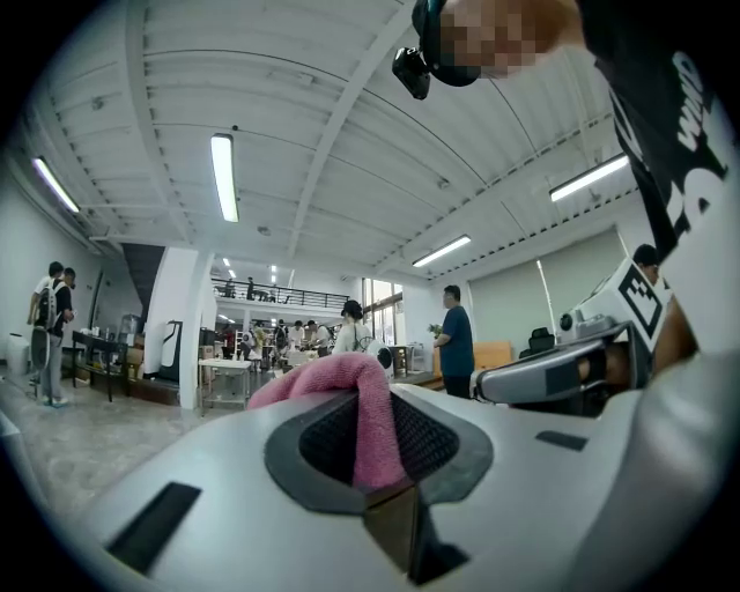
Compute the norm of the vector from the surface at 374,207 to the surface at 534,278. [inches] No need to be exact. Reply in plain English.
In the real scene, the surface at 374,207 and the surface at 534,278 are separated by 136 in, point to point.

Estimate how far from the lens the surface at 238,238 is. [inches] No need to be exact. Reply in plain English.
The distance between the lens and the surface at 238,238 is 104 in.

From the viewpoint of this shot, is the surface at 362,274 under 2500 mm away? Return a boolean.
false

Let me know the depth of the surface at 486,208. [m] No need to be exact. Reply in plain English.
The distance between the lens and the surface at 486,208 is 2.01 m.

